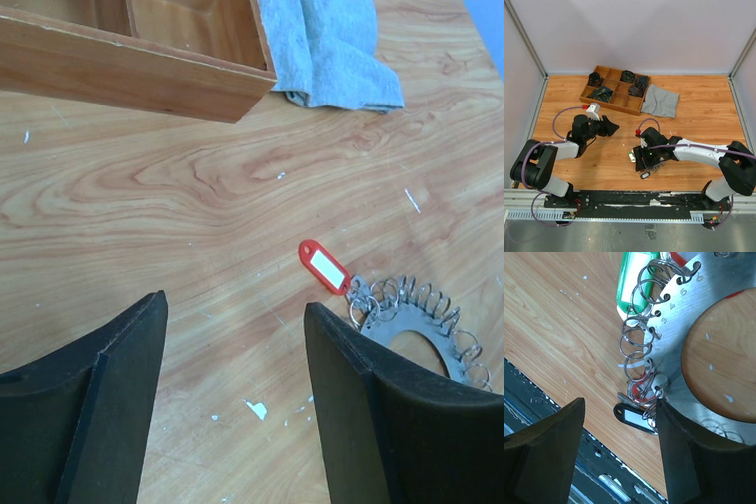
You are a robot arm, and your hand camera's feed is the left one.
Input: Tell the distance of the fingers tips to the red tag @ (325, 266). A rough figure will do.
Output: The fingertips are 156 mm from the red tag @ (325, 266).
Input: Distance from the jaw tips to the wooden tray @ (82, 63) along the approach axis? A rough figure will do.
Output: 117 mm or so.
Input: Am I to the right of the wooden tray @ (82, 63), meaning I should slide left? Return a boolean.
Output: true
